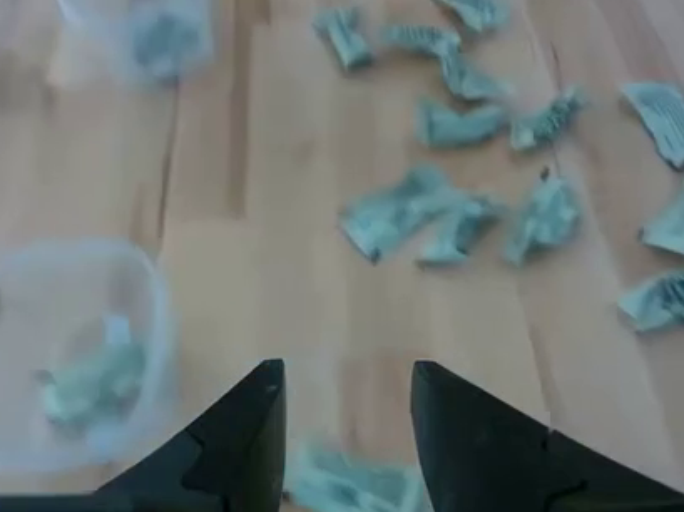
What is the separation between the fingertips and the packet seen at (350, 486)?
12cm

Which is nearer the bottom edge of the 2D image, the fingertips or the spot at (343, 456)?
the spot at (343, 456)

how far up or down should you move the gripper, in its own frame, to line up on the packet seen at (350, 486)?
9cm down

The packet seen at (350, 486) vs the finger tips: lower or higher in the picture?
lower

